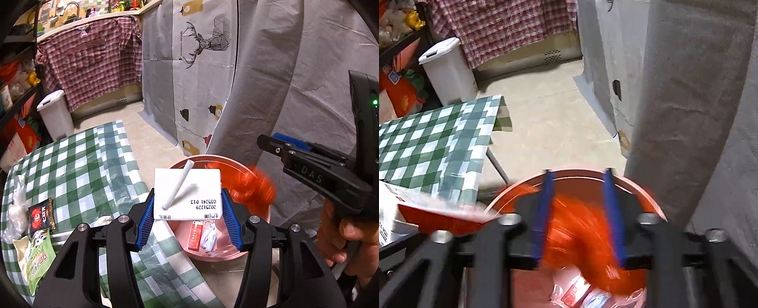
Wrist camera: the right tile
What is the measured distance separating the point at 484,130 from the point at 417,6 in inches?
41.33

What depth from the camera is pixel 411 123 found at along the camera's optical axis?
18.06 inches

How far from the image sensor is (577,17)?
3.122 ft

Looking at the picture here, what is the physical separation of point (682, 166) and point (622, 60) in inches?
11.00

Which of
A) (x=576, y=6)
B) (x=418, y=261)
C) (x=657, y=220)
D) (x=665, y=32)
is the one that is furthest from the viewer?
(x=576, y=6)

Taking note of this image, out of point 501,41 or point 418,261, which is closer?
point 418,261

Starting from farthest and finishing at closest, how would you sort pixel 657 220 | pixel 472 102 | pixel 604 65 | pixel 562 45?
pixel 562 45
pixel 604 65
pixel 472 102
pixel 657 220

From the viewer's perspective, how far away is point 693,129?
0.23 metres

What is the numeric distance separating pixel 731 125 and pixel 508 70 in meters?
1.26

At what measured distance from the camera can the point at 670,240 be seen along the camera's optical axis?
6.9 centimetres

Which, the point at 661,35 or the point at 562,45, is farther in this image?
the point at 562,45

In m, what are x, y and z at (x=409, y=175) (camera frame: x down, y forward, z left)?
(0.048, 0.332, 0.280)

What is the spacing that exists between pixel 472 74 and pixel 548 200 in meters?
1.24

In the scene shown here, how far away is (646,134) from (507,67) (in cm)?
114.6

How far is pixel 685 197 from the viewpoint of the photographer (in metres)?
0.30

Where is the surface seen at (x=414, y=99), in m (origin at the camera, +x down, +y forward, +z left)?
(-0.228, 0.889, 0.741)

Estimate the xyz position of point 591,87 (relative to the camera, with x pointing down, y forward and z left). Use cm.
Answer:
(-29.9, 99.2, -10.3)

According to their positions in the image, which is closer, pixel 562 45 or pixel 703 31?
pixel 703 31

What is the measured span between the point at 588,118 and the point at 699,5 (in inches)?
28.46

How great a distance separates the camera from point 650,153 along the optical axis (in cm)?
30.8

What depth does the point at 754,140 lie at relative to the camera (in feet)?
0.50

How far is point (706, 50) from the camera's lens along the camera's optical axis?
0.550 ft

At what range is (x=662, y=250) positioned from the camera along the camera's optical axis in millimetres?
65
